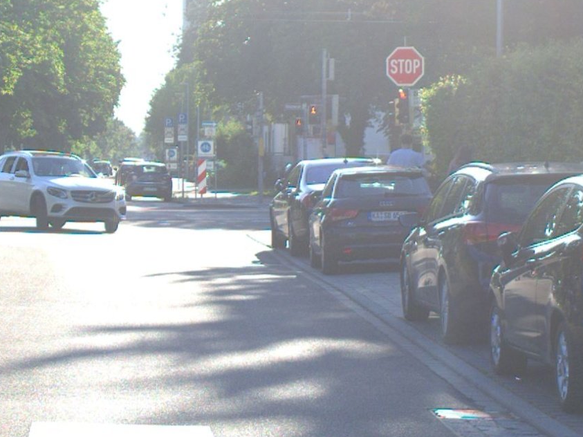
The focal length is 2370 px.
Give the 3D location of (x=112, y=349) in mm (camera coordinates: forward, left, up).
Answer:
(19135, 1449, -1054)

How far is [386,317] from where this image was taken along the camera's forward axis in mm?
23625

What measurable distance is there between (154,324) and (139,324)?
0.48 feet

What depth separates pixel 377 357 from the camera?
19.2 m

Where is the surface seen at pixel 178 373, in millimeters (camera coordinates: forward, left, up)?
(17419, 833, -1127)

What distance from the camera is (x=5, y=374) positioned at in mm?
16815

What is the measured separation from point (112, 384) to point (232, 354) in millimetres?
2787

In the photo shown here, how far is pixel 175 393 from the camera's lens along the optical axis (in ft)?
52.5

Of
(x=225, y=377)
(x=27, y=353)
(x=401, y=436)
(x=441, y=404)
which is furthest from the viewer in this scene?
(x=27, y=353)

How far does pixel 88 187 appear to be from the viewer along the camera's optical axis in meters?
49.6

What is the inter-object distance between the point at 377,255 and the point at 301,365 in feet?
41.5

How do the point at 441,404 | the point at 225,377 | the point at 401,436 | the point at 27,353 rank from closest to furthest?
1. the point at 401,436
2. the point at 441,404
3. the point at 225,377
4. the point at 27,353

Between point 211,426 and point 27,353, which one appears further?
point 27,353

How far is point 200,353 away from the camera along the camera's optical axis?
19.1 meters

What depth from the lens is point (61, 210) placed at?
163 feet

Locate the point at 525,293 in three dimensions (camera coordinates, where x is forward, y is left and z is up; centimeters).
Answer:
(1701, -167, -53)

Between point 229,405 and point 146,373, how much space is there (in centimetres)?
212

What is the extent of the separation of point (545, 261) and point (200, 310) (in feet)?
27.3

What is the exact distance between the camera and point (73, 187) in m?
49.7

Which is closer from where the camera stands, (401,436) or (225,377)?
(401,436)

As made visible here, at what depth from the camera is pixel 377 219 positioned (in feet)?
101

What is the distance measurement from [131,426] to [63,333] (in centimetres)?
670

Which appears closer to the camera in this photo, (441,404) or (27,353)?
(441,404)
